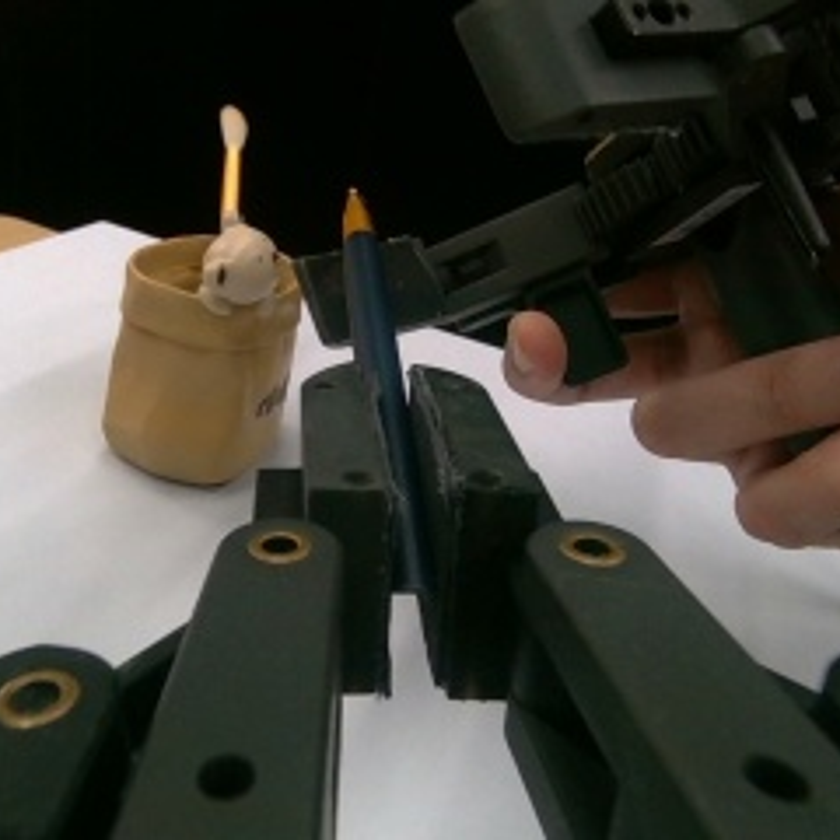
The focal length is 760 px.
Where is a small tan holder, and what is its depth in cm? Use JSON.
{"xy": [201, 365], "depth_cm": 27.8}
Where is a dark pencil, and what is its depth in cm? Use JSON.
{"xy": [369, 316], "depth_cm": 13.9}
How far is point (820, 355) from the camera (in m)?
0.161
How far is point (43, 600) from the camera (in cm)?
24.0
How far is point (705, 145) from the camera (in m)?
0.166
